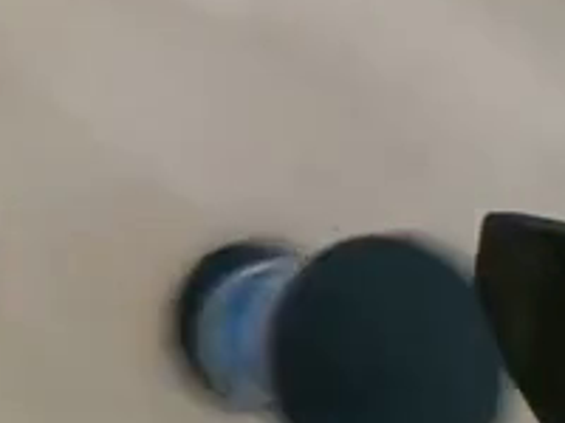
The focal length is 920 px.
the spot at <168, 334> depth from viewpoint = 0.256 m
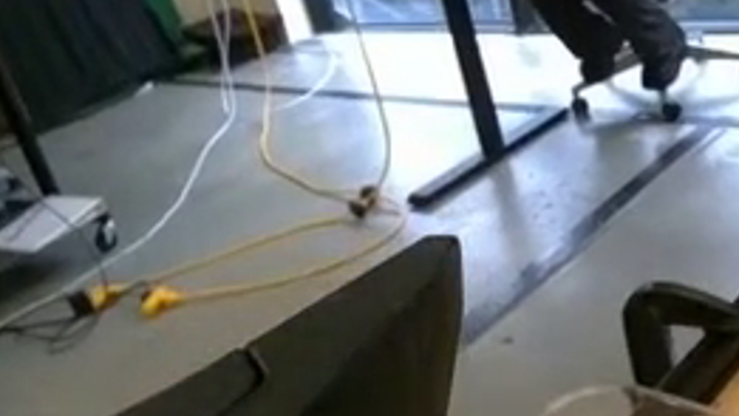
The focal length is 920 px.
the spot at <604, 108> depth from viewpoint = 3.249 m
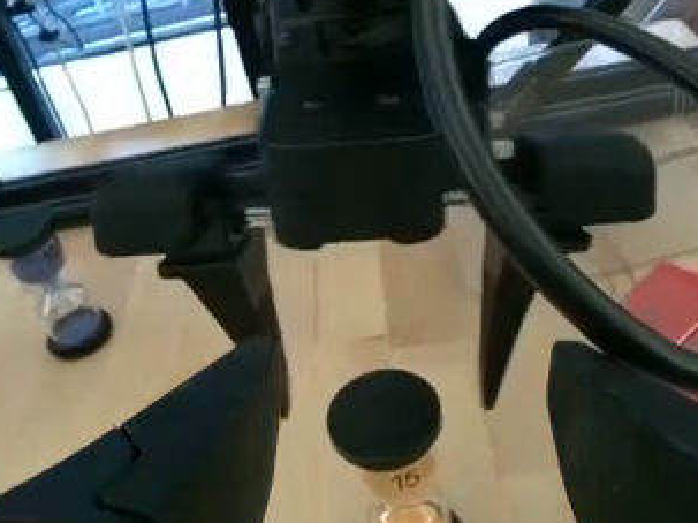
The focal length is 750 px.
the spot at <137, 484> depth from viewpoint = 0.064 m
